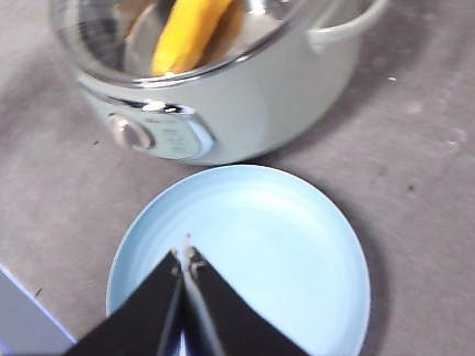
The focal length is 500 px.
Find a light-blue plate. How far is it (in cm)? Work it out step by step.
Location: (272, 233)
Endpoints: (130, 227), (367, 279)
Apparent size = √((367 − 130)² + (279 − 227)²) = 243 px
Actual size ≈ 19.4 cm
Distance = focal length × actual size ÷ apparent size = 500 × 19.4 ÷ 243 = 39.9 cm
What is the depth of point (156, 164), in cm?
48.2
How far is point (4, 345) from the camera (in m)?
0.462
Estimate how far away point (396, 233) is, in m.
0.373
